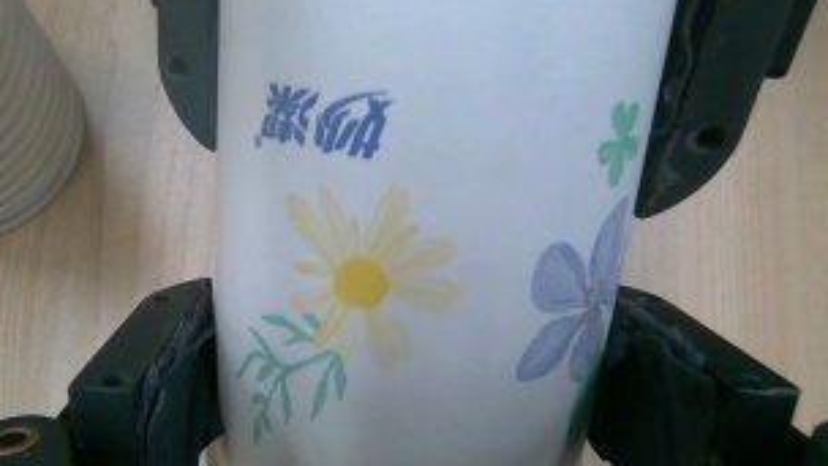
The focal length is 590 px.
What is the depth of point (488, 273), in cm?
6.5
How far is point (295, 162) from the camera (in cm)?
6.6
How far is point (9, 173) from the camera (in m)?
0.158
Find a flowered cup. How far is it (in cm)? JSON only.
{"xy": [437, 115], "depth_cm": 5.9}
